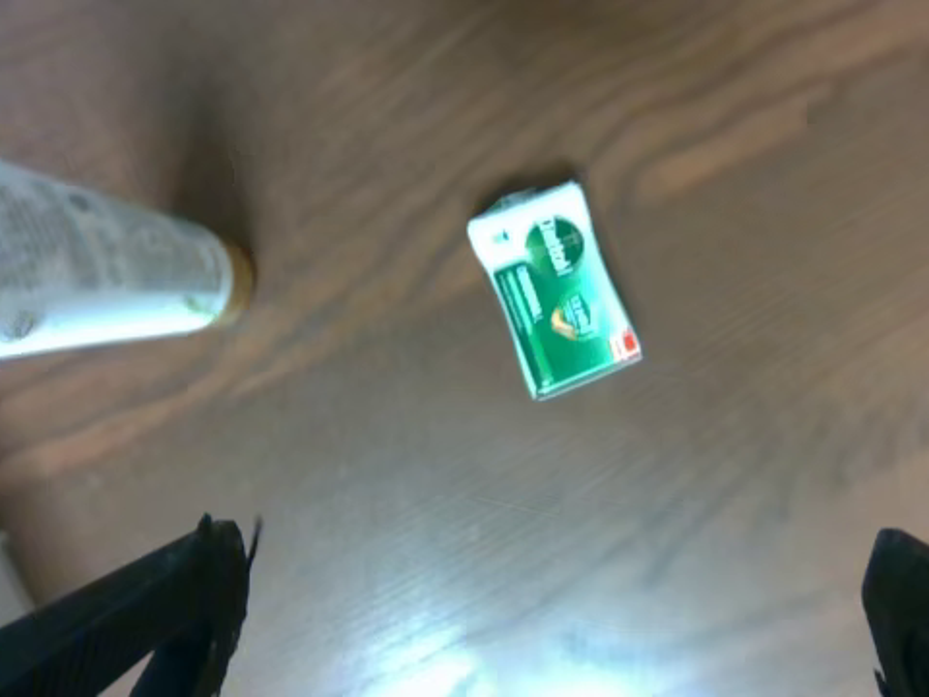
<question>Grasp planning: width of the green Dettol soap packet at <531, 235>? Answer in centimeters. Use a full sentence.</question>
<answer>To grasp the green Dettol soap packet at <531, 235>, the gripper must open about 4.9 centimeters.</answer>
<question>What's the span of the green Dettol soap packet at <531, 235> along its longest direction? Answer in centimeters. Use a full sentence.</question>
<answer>Physically, the green Dettol soap packet at <531, 235> is about 9.1 centimeters in length.</answer>
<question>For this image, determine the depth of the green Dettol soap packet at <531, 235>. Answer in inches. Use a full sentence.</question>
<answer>From the viewpoint of this photo, the green Dettol soap packet at <531, 235> is 11.1 inches away.</answer>
